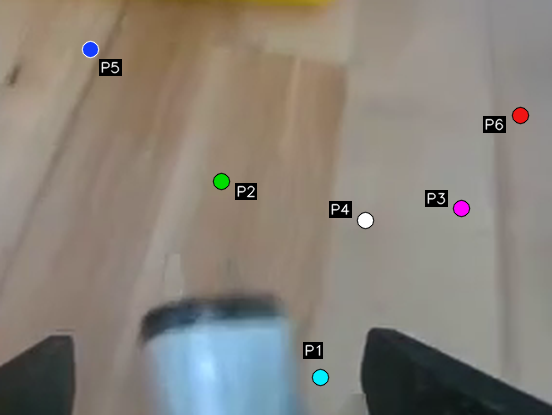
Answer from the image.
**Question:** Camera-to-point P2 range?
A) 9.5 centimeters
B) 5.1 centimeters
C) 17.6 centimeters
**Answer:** C

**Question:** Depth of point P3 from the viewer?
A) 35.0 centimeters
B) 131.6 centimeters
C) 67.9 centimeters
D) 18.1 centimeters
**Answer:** D

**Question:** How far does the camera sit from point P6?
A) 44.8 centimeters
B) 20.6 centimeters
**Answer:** B

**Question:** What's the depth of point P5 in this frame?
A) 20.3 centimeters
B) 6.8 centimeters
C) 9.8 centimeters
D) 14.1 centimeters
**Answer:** A

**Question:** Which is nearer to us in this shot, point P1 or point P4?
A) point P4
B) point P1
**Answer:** B

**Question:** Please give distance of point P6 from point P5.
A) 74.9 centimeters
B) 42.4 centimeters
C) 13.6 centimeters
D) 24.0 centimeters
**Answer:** C

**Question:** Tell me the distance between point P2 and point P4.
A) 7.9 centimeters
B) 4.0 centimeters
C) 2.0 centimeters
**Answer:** B

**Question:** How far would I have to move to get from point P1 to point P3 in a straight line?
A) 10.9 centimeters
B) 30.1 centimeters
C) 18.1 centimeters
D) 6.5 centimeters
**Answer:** D

